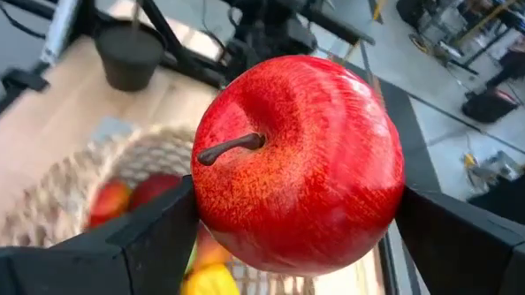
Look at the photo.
Between the produce seen at x=109, y=208 and the red apple seen at x=299, y=192, which would min() with key set to pixel x return, the red apple seen at x=299, y=192 or the produce seen at x=109, y=208?
[A] the red apple
[B] the produce
=> [B] the produce
Is it false that the yellow pepper seen at x=210, y=281 is closer to the camera than the red apple seen at x=299, y=192?
[A] no
[B] yes
=> [B] yes
If the arm must stay on the far side of the red apple seen at x=299, y=192 from the produce seen at x=109, y=208, which side of the red apple seen at x=299, y=192 should it be on, right or left?
[A] right
[B] left
=> [A] right
Suppose a sound pulse were emitted from the camera. Which would it hit sooner, the produce seen at x=109, y=208 or the red apple seen at x=299, y=192?
[A] the red apple
[B] the produce
=> [A] the red apple
If the photo were read like a map with north at the top, which of the yellow pepper seen at x=210, y=281 or the produce seen at x=109, y=208 would be further north?
[A] the produce
[B] the yellow pepper
=> [A] the produce
A graduated filter darkens the photo progressively toward its top edge. Which of the yellow pepper seen at x=210, y=281 or the produce seen at x=109, y=208 gets darkened more?
[A] the produce
[B] the yellow pepper
=> [A] the produce
